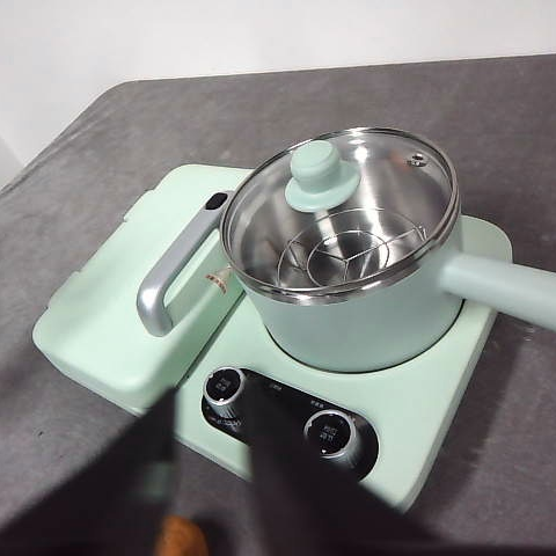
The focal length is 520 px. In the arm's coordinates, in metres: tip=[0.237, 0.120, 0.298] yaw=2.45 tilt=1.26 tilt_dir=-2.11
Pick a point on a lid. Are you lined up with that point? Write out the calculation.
Lid: pixel (341, 214)
Where the gripper would land if lowered vertically: below the picture
Offset right in the picture ~ 0.042 m
Offset up in the picture ~ 0.232 m
Picture right, in the arm's axes = (cos(yaw), sin(yaw)) = (cos(2.45), sin(2.45)) = (-0.770, 0.638)
Picture up, in the arm's axes = (-sin(yaw), cos(yaw)) = (-0.638, -0.770)
Move = offset right * picture right + offset up * picture up = 0.042 * (-0.770, 0.638) + 0.232 * (-0.638, -0.770) = (-0.180, -0.152) m
Target = tip + move = (0.237, 0.120) + (-0.180, -0.152) = (0.057, -0.032) m
Distance to move = sqrt((-0.180)**2 + (-0.152)**2) = 0.236 m
Lined up (within 0.02 m)? 0.236 >= 0.02, so no
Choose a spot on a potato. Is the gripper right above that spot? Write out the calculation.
Potato: pixel (180, 538)
Where the gripper would land if lowered vertically: below the picture
Offset right in the picture ~ -0.123 m
Offset up in the picture ~ 0.078 m
Picture right, in the arm's axes = (cos(yaw), sin(yaw)) = (cos(2.45), sin(2.45)) = (-0.770, 0.638)
Picture up, in the arm's axes = (-sin(yaw), cos(yaw)) = (-0.638, -0.770)
Move = offset right * picture right + offset up * picture up = -0.123 * (-0.770, 0.638) + 0.078 * (-0.638, -0.770) = (0.045, -0.139) m
Target = tip + move = (0.237, 0.120) + (0.045, -0.139) = (0.282, -0.019) m
Distance to move = sqrt(0.045**2 + (-0.139)**2) = 0.146 m
Lined up (within 0.02 m)? 0.146 >= 0.02, so no
